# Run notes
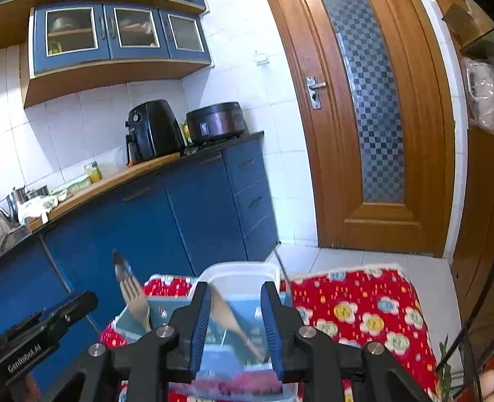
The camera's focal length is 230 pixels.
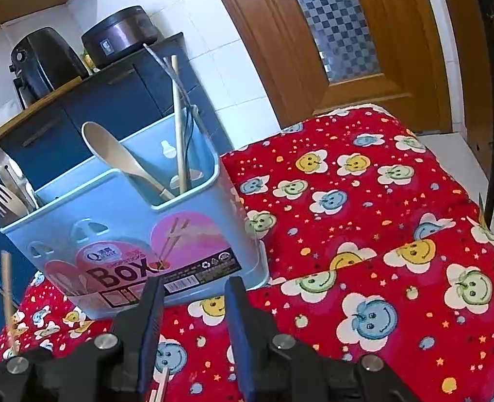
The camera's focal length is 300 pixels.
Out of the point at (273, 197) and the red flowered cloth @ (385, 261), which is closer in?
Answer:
red flowered cloth @ (385, 261)
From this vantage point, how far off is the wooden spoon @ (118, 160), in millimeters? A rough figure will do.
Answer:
207
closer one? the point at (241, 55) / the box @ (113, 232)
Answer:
box @ (113, 232)
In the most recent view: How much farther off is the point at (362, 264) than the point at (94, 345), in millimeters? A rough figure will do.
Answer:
125
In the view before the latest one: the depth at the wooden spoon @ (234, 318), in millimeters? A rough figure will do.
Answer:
215
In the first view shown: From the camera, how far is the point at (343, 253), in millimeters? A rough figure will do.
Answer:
1358
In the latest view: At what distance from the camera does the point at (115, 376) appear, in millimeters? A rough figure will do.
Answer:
63
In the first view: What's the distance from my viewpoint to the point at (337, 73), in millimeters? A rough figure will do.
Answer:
1010
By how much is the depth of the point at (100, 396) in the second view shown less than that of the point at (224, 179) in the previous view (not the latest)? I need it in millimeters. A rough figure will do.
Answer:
1055
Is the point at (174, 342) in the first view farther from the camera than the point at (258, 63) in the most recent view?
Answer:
no
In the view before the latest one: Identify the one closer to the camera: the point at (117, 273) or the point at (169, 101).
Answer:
point at (117, 273)
